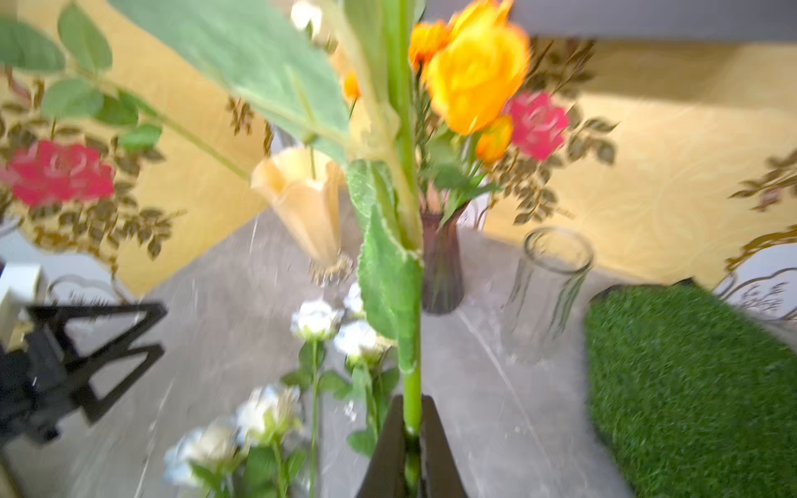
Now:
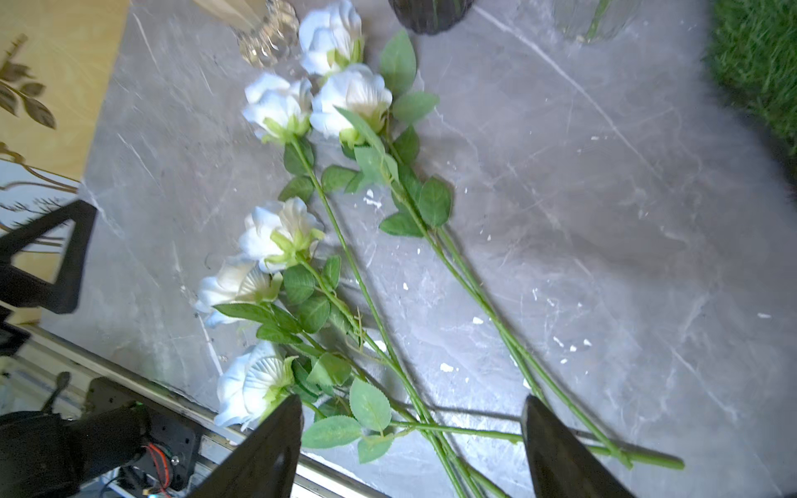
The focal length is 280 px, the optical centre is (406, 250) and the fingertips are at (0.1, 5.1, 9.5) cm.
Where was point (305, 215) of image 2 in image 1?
[295, 403]
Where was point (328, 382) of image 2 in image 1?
out of view
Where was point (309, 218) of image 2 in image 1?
[297, 406]
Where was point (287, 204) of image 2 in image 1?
[288, 389]
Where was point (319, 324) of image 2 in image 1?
out of view
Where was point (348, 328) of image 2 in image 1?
out of view
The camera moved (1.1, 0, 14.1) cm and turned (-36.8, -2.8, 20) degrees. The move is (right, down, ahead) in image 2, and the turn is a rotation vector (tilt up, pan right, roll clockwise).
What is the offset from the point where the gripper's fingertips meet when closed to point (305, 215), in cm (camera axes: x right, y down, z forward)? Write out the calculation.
Match in image 1: (295, 403)
Lens distortion: small, but non-square pixels can throw off triangulation
Estimated depth ≈ 31.9 cm
Right of the camera ≈ -11.6 cm
Down from the camera ≈ -3.8 cm
Offset = (right, down, depth) − fingertips = (-11.6, -3.8, 31.9) − (0.1, 5.1, 9.5) = (-11.7, -8.9, 22.4) cm
Between the fingers? no
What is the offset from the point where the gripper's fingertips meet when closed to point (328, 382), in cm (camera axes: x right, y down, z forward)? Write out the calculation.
Match in image 1: out of view, so can't triangulate
Estimated depth ≈ 26.0 cm
Right of the camera ≈ -7.3 cm
Down from the camera ≈ 11.4 cm
Offset = (right, down, depth) − fingertips = (-7.3, 11.4, 26.0) − (0.1, 5.1, 9.5) = (-7.4, 6.3, 16.5) cm
Between the fingers? no
